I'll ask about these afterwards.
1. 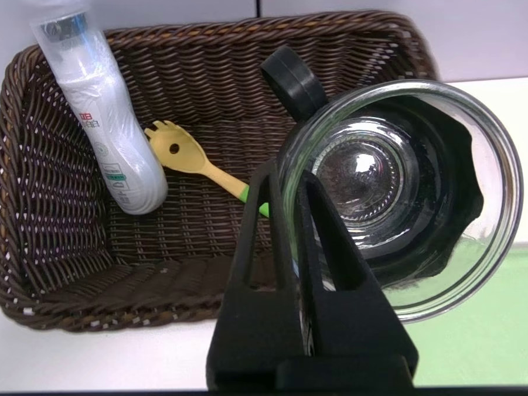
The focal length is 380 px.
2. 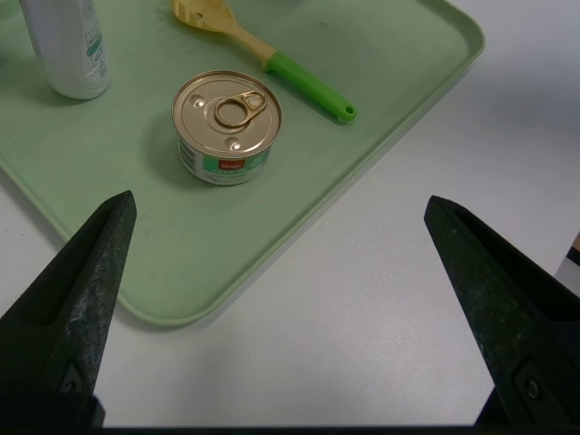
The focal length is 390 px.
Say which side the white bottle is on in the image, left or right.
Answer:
Left.
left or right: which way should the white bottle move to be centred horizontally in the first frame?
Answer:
Right.
